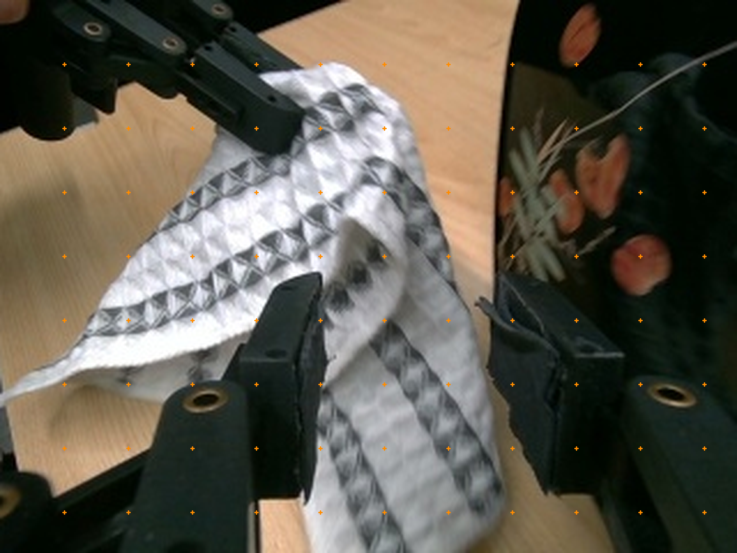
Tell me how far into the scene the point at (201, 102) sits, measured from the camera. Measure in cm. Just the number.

17

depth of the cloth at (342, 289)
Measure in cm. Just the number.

16

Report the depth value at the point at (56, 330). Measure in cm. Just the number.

24

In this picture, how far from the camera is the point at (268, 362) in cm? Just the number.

7

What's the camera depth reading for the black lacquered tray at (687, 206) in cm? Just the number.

12

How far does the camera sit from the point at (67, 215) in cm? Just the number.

29

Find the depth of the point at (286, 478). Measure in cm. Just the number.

7

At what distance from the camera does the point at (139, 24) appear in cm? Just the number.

15

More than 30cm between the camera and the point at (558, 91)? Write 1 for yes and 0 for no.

0

